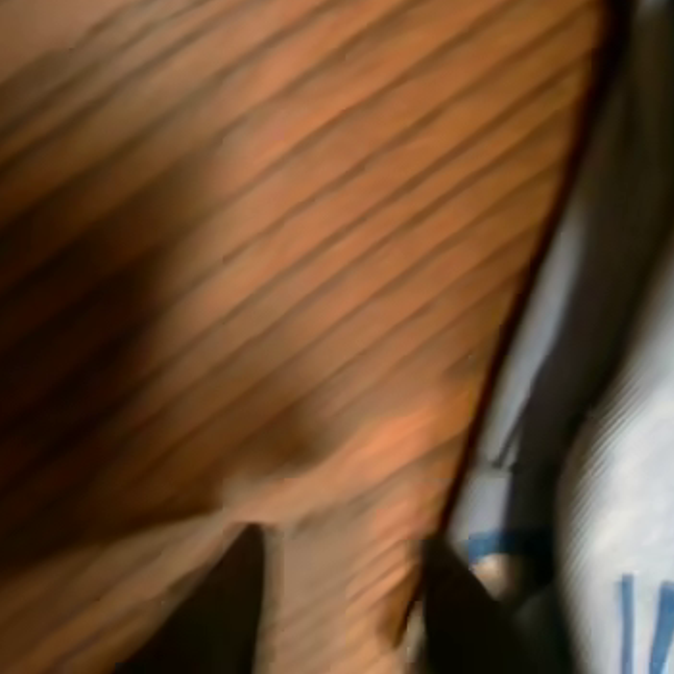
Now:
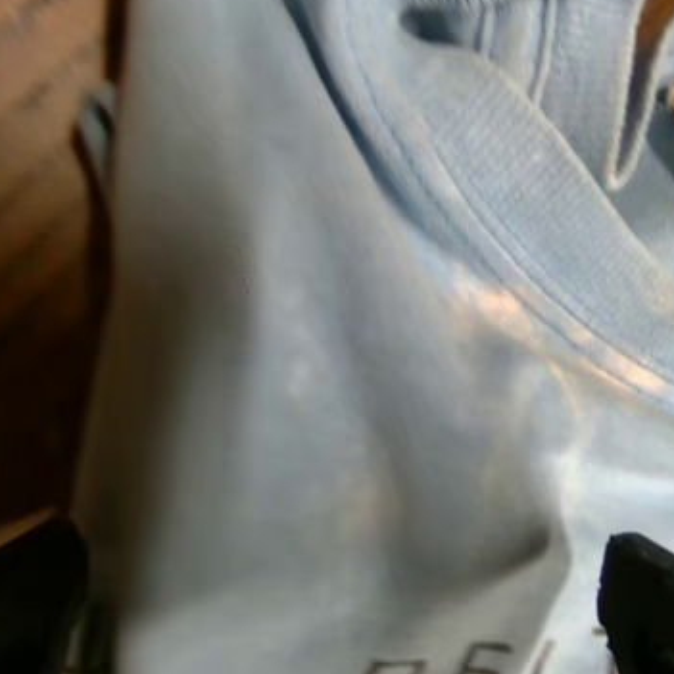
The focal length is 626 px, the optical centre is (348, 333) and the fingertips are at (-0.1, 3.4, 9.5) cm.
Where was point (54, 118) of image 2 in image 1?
out of view
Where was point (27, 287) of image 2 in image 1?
[533, 120]
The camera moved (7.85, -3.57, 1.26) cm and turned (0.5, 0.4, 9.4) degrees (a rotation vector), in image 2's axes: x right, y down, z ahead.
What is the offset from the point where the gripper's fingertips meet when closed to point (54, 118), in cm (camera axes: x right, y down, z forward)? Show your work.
In image 1: out of view, so can't triangulate
Depth ≈ 9.6 cm
Right of the camera = (x − centre x) × depth / focal length = (54 − 348) × 9.6 / 626 = -4.5 cm
Down from the camera = (y − centre y) × depth / focal length = (118 − 333) × 9.6 / 626 = -3.3 cm
From the fingertips = (right, down, depth) − fingertips = (-4.5, -3.3, 9.6) − (-0.1, 3.4, 9.5) = (-4.4, -6.7, 0.1) cm
Between the fingers? no
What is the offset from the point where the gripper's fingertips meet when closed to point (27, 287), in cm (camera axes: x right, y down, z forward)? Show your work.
In image 1: (533, 120)
Lens distortion: small
Without the rotation = (533, 120) rotated by (-0.5, -0.4, -9.4) degrees = (491, 100)
Parallax in x = 491 − 27 = 464 px
Pixels from centre = 491 − 348 = 143 px
Depth = (focal length × move right − pixels from centre × move ahead) / parallax = (626 × 7.85 − 143 × 1.26) / 464 = (4914.1 − 180.18) / 464 = 4733.92 / 464 = 10.2 cm
Right of the camera = (x − centre x) × depth / focal length = (27 − 348) × 10.2 / 626 = -5.2 cm
Down from the camera = (y − centre y) × depth / focal length = (287 − 333) × 10.2 / 626 = -0.7 cm
From the fingertips = (right, down, depth) − fingertips = (-5.2, -0.7, 10.2) − (-0.1, 3.4, 9.5) = (-5.1, -4.1, 0.7) cm
Between the fingers? no
